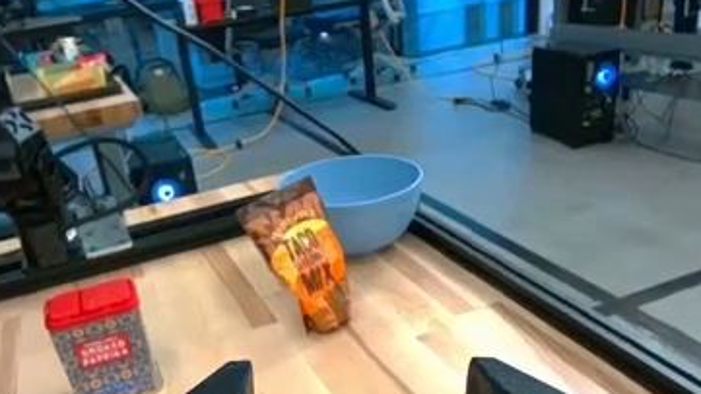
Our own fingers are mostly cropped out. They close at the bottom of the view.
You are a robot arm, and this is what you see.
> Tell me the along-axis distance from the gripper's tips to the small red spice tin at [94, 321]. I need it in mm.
About 311 mm
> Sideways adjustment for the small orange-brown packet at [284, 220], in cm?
Left 3.5 cm
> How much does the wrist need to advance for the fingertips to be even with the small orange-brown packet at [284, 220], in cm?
About 40.0 cm
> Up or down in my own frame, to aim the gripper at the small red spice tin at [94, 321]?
Down
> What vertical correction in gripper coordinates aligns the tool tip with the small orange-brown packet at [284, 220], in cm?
Down 7.4 cm
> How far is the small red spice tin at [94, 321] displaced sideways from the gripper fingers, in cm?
Left 16.5 cm
